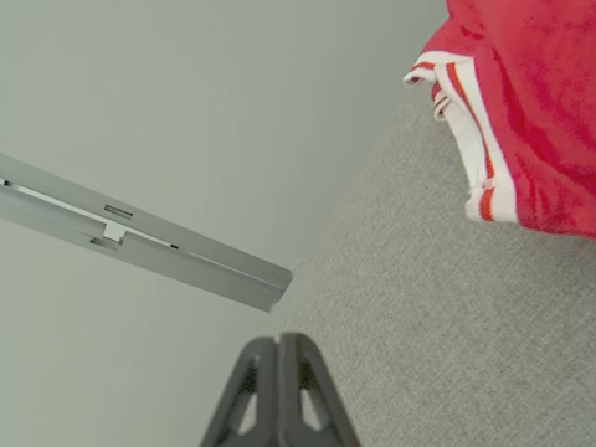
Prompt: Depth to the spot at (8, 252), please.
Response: 30.6 inches

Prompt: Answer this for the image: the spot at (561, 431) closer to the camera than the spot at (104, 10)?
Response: yes

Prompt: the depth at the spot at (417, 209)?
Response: 12.8 inches

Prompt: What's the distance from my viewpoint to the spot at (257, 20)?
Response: 28.0 inches

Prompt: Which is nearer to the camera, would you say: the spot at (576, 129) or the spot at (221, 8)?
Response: the spot at (576, 129)

